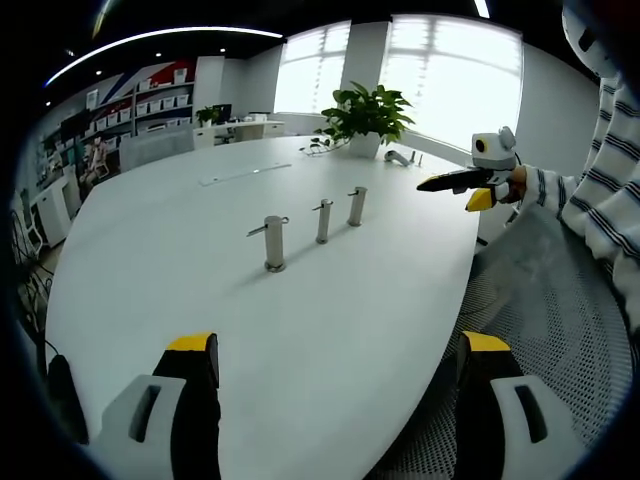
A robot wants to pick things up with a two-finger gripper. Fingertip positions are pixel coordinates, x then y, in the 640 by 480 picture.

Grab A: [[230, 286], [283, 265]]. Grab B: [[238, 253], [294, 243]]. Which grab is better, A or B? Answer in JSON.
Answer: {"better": "B", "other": "misses"}

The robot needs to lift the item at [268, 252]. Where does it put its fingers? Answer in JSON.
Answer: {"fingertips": [[262, 235], [286, 251]]}

